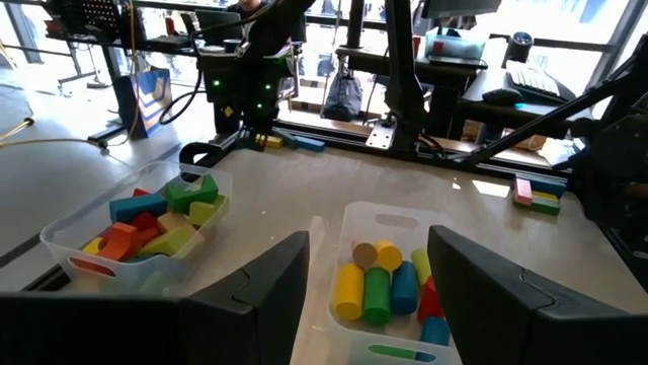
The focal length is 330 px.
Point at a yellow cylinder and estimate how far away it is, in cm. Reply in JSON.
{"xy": [349, 289], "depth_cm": 36.8}
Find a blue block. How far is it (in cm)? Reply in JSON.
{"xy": [149, 203], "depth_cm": 42.0}
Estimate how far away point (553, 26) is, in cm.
300.5
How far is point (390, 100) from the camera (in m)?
0.680
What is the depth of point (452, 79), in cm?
93.2
